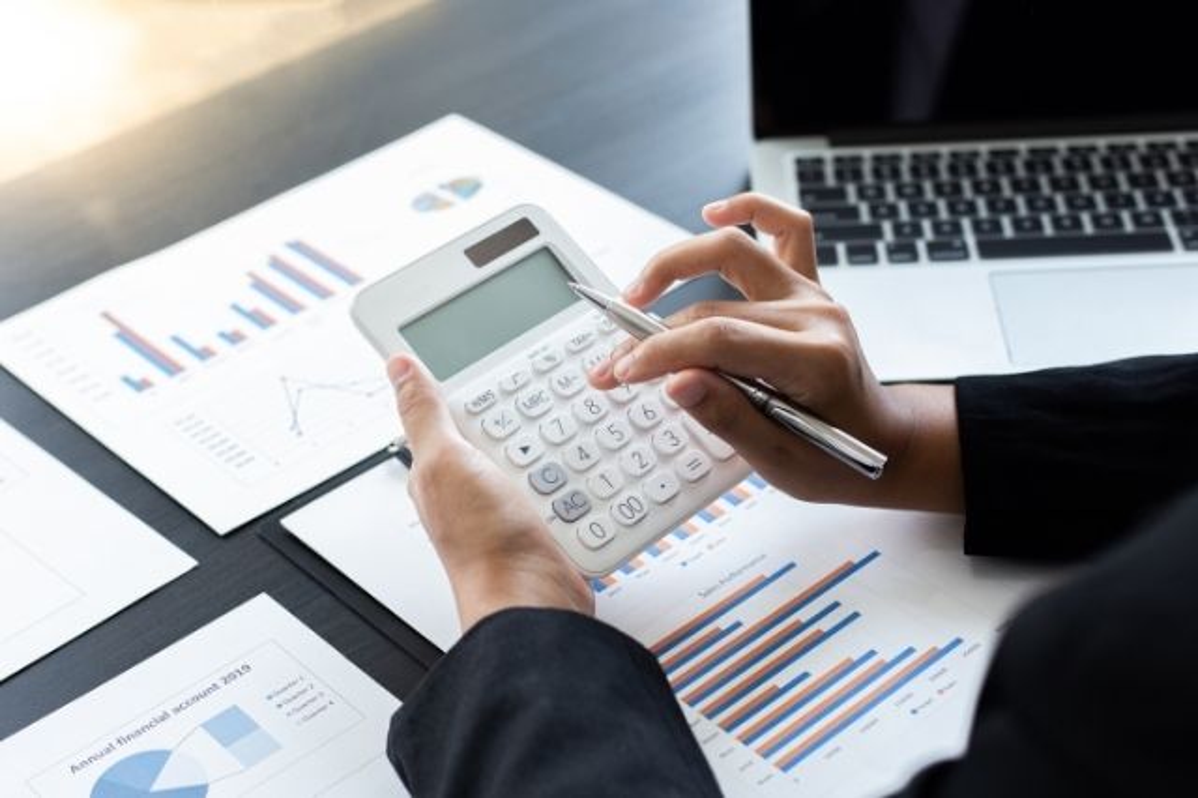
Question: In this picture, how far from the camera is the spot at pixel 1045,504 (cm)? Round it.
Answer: 101

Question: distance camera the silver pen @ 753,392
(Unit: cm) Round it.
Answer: 98

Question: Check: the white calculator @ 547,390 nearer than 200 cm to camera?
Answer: Yes.

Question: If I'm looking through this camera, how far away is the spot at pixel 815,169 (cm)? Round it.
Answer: 123

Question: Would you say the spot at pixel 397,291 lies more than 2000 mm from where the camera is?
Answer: No.

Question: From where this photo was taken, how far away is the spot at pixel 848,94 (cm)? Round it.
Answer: 123

